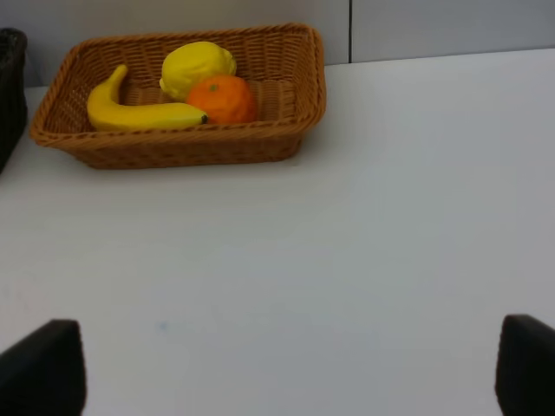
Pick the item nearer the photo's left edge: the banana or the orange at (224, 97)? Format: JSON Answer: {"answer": "the banana"}
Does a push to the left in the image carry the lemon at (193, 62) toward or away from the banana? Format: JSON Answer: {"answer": "toward"}
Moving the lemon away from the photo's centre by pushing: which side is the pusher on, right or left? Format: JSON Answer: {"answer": "right"}
